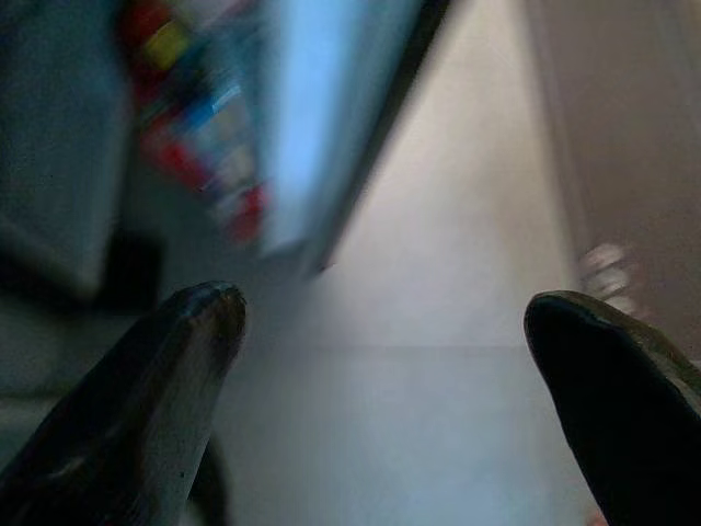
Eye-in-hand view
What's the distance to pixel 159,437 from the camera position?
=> 6.4 cm
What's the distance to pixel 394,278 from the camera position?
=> 81.1 cm
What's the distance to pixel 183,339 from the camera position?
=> 7.2 cm
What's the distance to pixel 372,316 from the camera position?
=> 80.7 cm
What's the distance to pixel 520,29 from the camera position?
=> 100.4 cm
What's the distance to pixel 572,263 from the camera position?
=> 85.6 cm
